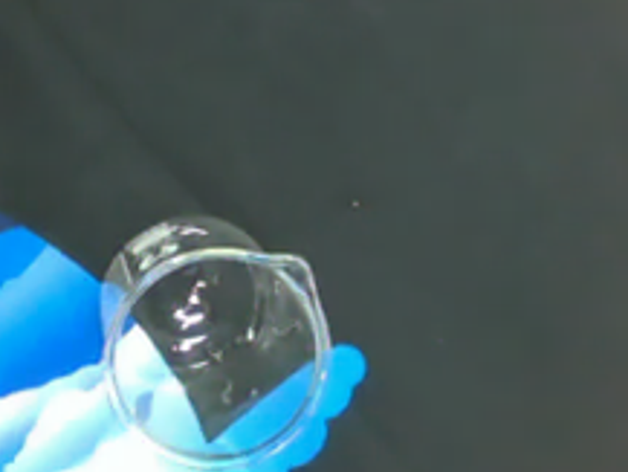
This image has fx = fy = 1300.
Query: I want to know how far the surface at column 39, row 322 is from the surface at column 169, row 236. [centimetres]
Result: 6.7 centimetres
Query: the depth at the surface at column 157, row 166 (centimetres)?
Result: 54.0 centimetres
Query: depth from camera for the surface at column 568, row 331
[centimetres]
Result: 59.4 centimetres
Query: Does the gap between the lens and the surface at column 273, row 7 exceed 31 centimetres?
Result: Yes
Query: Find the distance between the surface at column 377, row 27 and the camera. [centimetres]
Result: 55.0 centimetres
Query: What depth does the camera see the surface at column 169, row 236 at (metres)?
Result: 0.530 metres
